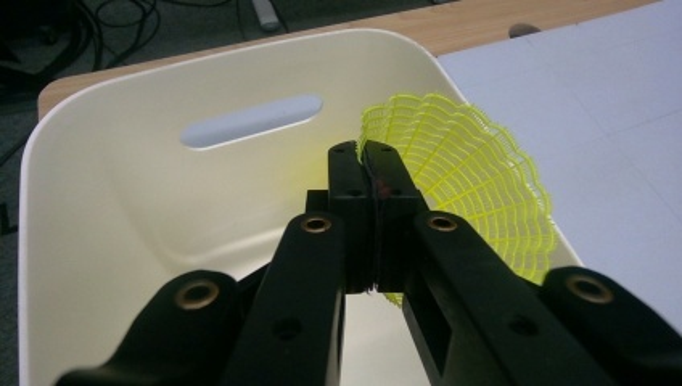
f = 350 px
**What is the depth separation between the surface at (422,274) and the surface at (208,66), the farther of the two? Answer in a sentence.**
Relative to the camera, the surface at (208,66) is deeper than the surface at (422,274) by 8.6 centimeters.

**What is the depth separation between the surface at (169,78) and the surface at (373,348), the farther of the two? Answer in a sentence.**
Relative to the camera, the surface at (373,348) is deeper than the surface at (169,78) by 8.9 centimeters.

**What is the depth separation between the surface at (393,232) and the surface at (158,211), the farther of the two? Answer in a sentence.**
Relative to the camera, the surface at (158,211) is deeper than the surface at (393,232) by 13.1 centimeters.

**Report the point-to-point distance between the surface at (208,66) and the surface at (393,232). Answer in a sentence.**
Measured in 3D, the distance from the surface at (208,66) to the surface at (393,232) is 12.6 centimeters.

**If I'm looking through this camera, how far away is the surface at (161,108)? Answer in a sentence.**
In this image, the depth of the surface at (161,108) is roughly 17.1 centimeters.

